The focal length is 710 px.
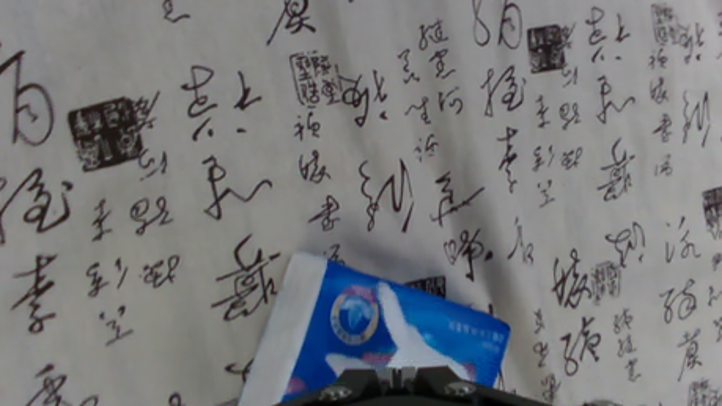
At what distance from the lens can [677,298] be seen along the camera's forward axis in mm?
606

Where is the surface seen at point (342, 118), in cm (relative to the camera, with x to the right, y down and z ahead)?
(-1.2, -5.4, 45.3)

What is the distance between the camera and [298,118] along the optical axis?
17.36 inches

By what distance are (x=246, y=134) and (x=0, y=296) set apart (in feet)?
0.505

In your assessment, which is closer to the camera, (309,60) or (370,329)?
(370,329)

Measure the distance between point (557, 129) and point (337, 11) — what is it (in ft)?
0.646

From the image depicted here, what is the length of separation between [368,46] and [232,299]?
7.14 inches

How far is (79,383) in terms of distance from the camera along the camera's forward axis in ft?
1.305

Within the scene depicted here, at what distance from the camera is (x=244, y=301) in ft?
1.432

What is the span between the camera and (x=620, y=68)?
560 mm

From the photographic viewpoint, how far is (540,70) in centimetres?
52.4

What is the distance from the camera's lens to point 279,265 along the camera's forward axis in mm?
443

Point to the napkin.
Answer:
(394, 343)

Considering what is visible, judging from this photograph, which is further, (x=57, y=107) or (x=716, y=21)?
(x=716, y=21)

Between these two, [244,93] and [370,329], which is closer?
[370,329]

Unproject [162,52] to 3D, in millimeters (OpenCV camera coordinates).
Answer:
(-109, -83, 402)

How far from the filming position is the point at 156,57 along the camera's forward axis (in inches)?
15.75

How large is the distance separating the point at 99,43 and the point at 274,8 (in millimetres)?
101
